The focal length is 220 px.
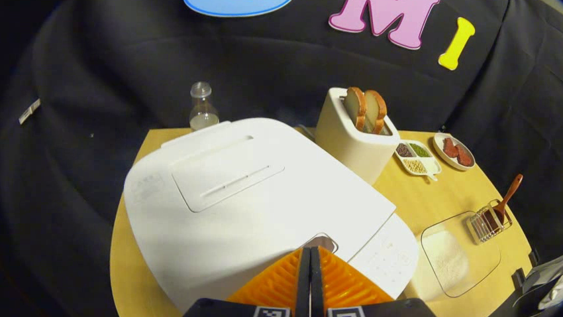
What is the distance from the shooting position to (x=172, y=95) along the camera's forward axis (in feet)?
1.619

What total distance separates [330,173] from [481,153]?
1.068 metres

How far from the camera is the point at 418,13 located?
15.09 inches

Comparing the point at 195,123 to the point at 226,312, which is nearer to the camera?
the point at 226,312

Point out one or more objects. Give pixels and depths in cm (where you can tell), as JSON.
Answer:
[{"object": "button", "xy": [319, 241], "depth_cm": 15.8}, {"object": "white rice cooker", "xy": [240, 194], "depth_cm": 18.8}, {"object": "tabletop", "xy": [147, 314]}]

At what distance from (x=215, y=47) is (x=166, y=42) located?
128 mm

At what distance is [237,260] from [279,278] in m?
0.053

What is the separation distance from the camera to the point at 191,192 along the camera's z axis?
184mm

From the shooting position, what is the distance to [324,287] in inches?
3.51

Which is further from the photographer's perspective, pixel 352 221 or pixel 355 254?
pixel 352 221

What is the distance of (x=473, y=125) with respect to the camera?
0.693 meters

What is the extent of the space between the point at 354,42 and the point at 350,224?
547mm

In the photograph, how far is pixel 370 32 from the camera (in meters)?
0.454

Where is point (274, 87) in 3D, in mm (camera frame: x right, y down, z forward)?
(-23, -224, 558)

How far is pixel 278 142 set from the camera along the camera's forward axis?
0.249m

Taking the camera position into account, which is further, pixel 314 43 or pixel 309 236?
pixel 314 43

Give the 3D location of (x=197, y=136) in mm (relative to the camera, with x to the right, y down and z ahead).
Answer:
(-105, -30, 248)

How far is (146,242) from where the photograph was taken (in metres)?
0.139
